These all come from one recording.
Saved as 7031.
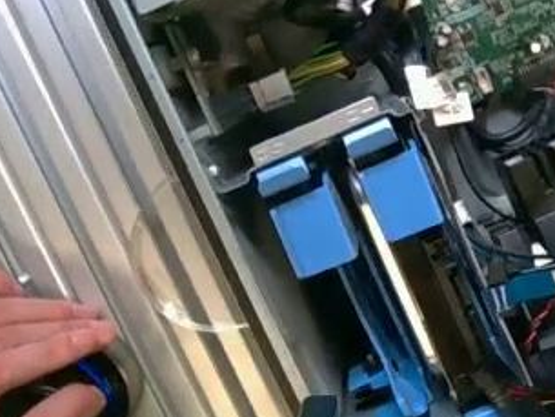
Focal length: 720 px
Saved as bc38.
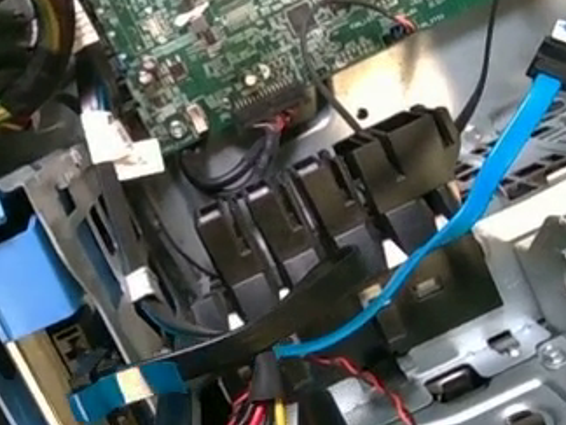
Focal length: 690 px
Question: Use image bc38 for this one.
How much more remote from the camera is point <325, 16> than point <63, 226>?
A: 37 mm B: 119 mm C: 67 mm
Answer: B

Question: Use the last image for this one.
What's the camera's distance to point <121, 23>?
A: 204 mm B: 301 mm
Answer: B

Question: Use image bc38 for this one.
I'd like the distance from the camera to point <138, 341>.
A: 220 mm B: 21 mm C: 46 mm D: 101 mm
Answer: A

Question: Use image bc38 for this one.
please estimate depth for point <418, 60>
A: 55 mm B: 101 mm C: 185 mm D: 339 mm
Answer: D

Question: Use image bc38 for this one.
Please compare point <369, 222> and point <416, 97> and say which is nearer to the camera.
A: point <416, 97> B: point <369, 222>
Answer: B

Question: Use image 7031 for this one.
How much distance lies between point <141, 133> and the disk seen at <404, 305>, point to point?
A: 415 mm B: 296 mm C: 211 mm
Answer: C

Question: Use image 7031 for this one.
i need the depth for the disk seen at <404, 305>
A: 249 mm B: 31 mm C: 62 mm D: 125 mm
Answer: A

